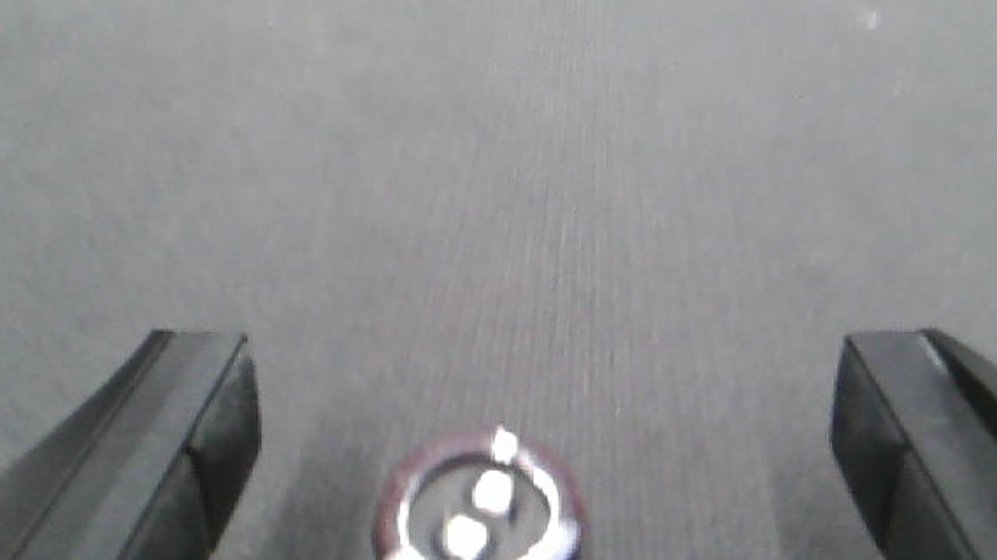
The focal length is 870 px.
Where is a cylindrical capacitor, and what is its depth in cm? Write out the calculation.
Position in the image: (478, 516)
Opposite edges: (376, 515), (581, 515)
Size in pixels = 581 − 376 = 205 px
True size ≈ 2.9 cm
Depth = focal length × true size ÷ size in pixels = 870 × 2.9 ÷ 205 = 12.3 cm
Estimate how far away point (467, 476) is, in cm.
12.8
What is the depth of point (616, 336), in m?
0.203
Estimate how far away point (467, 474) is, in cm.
12.8
